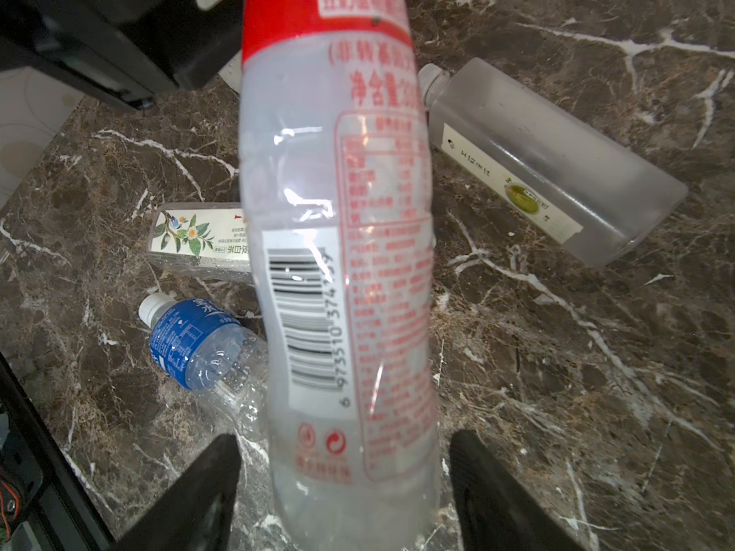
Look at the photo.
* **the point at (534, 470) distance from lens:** 9.0 in
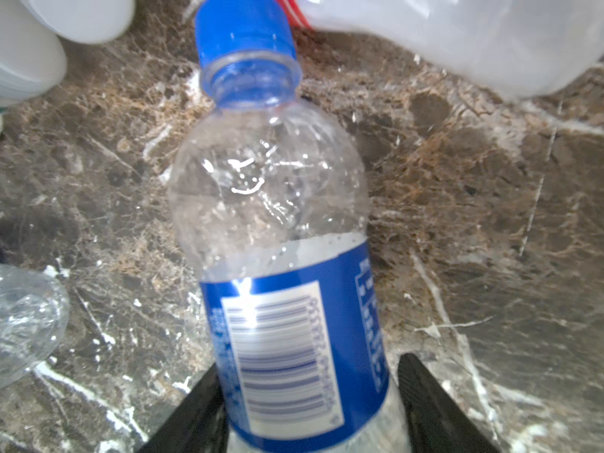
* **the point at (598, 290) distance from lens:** 3.7 in
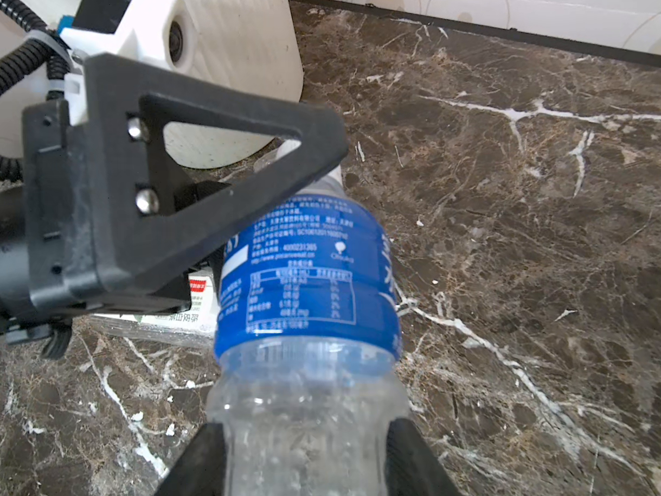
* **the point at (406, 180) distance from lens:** 15.0 in
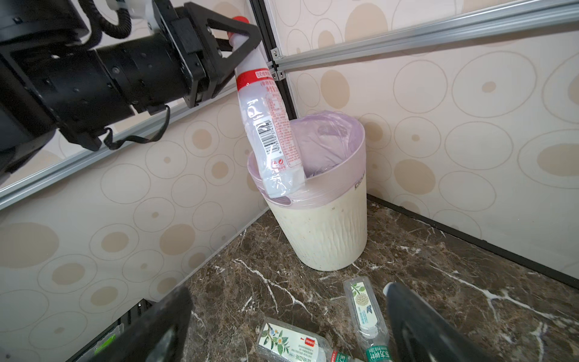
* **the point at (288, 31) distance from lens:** 23.6 in
